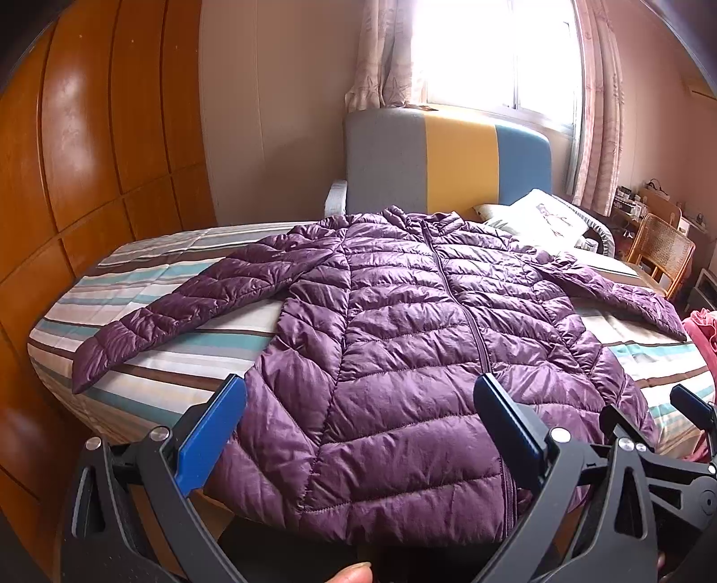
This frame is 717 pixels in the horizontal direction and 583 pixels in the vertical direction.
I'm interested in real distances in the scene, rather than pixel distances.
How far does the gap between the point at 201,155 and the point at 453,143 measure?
1419mm

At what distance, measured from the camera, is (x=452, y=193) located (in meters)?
1.15

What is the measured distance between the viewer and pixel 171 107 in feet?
3.02

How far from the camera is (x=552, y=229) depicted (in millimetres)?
792

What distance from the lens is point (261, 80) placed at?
1.11 m

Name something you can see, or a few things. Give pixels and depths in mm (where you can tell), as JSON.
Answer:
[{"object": "glossy wooden wardrobe", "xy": [89, 134]}, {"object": "purple puffer jacket", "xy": [403, 337], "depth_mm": 274}, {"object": "window", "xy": [498, 50]}]

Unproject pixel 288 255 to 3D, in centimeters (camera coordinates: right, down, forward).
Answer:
(-10.9, -7.2, 41.4)

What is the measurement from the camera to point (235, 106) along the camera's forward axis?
3.936 feet

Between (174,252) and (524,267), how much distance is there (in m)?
0.74

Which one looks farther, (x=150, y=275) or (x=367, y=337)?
(x=150, y=275)

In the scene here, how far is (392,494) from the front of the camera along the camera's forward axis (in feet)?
0.51

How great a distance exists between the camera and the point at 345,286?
0.35 m

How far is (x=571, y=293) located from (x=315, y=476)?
460 mm

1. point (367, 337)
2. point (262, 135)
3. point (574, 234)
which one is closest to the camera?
point (367, 337)

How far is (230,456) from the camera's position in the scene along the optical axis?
0.17 m

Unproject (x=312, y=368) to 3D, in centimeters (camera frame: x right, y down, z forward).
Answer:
(-4.1, 5.8, 23.6)

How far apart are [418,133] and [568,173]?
3.506ft

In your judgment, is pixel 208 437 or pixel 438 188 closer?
pixel 208 437
